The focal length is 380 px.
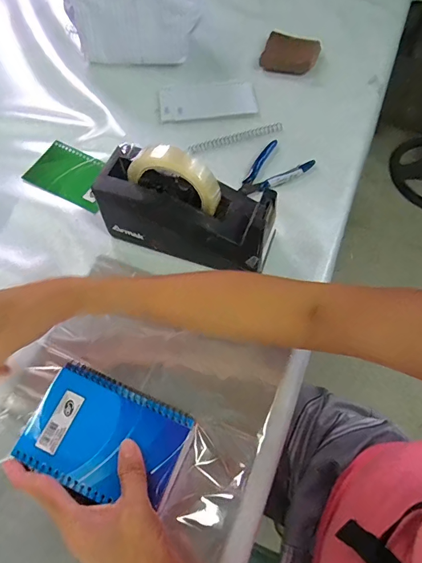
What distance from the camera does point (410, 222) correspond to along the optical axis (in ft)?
5.30

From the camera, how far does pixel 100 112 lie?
59.8 cm

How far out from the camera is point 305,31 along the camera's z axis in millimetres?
688

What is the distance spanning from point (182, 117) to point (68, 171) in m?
0.20

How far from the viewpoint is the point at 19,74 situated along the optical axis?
2.051 ft

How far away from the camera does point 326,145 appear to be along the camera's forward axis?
0.56 meters

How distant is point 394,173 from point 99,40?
1540 mm

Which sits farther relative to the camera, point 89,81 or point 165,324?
point 89,81

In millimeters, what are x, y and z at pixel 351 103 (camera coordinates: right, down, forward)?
(222, -282, 606)

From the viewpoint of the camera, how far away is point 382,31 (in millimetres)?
675

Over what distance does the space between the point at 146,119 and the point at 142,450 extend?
0.49m

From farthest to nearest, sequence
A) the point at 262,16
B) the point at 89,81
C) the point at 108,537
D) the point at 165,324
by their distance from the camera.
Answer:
the point at 262,16, the point at 89,81, the point at 165,324, the point at 108,537

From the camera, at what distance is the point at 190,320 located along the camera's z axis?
0.35 meters

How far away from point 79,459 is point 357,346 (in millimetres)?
247

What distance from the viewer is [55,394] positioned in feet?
1.12

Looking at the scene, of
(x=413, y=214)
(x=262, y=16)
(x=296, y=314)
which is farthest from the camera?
(x=413, y=214)

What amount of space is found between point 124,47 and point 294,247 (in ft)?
1.45

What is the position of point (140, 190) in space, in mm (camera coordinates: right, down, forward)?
(-76, -98, 410)

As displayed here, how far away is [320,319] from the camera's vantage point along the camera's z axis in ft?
1.04

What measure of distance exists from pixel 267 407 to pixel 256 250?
6.48 inches

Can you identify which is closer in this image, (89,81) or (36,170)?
(36,170)

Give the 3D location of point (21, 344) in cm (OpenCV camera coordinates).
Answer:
(-16.5, 5.5, 33.4)
